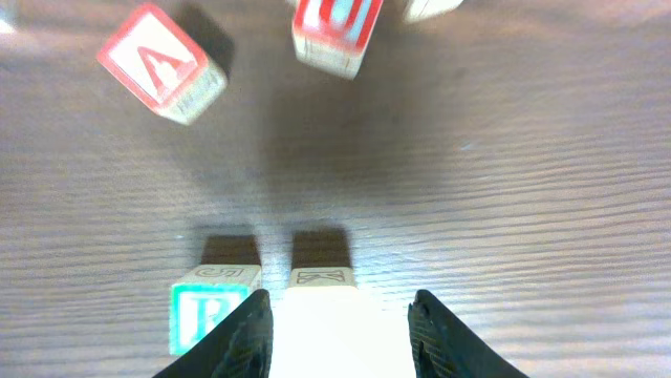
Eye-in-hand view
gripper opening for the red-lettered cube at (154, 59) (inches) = 1.2
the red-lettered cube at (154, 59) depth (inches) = 5.0
